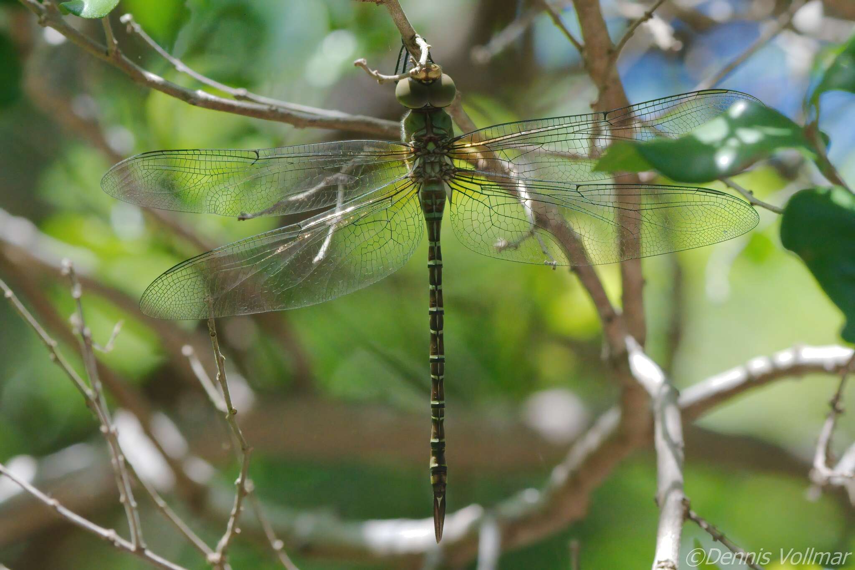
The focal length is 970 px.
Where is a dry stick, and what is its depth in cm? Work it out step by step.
Pixel: (103, 414)
Opposite edges: (65, 260), (142, 547)
Size in the image = √((142 − 65)² + (547 − 260)²) = 297 px
True size ≈ 5.4 cm
Distance = focal length × true size / size in the image = 970 × 5.4 / 297 = 17.6 cm
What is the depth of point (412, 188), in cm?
20.1
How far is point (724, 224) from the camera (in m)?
0.174
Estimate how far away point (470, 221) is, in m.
0.202
